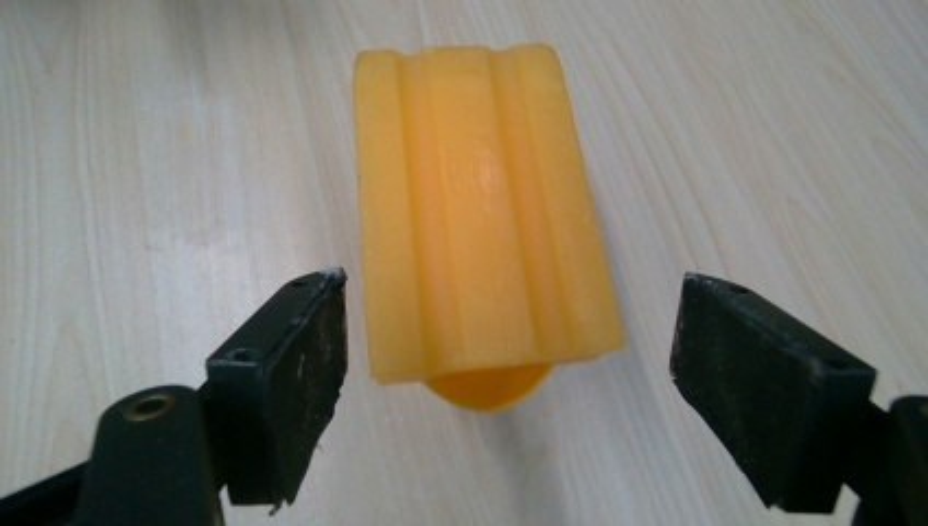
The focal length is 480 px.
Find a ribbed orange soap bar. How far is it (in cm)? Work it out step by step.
Location: (491, 294)
Endpoints: (361, 219), (592, 201)
Apparent size = sqrt((592 - 361)^2 + (219 - 201)^2) = 232 px
Real size ≈ 7.0 cm
Depth = focal length * real size / apparent size = 480 * 7.0 / 232 = 14.5 cm
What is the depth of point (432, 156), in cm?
14.8
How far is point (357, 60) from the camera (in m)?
0.160
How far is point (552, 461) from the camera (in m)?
0.203
